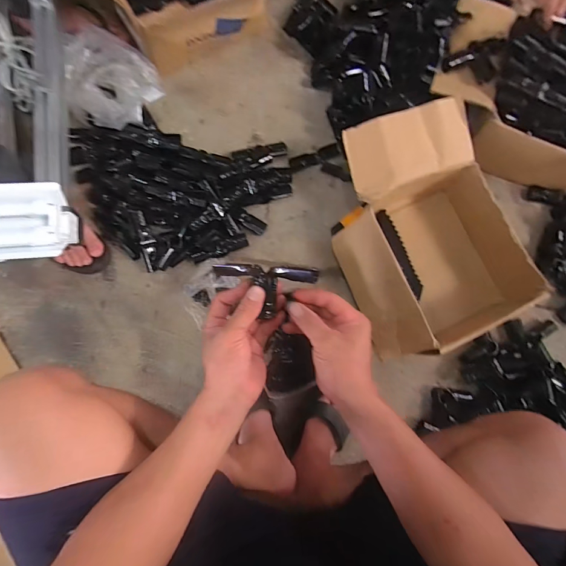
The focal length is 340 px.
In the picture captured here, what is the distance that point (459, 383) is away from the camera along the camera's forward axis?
2.484ft

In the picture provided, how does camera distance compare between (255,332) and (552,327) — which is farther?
(552,327)

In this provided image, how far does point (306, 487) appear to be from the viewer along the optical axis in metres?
0.588

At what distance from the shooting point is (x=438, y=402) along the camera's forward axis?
0.744 metres

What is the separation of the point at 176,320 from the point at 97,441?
404 mm

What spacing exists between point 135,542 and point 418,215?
2.826 ft

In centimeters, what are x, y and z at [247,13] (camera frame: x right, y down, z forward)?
(-8.3, -63.0, 83.6)

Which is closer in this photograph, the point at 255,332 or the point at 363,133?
the point at 255,332

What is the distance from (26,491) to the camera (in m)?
0.315

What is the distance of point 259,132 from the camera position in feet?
2.835

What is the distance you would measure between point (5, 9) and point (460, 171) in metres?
1.102

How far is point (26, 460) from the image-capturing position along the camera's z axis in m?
0.315

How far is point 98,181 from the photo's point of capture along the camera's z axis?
756 millimetres

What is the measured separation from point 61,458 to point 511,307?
823 millimetres

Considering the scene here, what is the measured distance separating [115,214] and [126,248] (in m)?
0.082

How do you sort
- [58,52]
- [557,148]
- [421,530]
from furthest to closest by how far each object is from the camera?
[557,148] → [58,52] → [421,530]

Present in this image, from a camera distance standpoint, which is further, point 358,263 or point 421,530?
point 358,263

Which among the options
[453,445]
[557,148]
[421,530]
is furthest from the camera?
[557,148]

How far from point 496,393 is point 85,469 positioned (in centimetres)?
77.6

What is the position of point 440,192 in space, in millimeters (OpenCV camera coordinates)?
(394, -222, 854)

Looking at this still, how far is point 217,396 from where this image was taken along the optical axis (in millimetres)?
359

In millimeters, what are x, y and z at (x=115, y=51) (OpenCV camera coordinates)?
(-369, -507, 785)

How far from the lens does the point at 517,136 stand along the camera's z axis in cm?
78.4
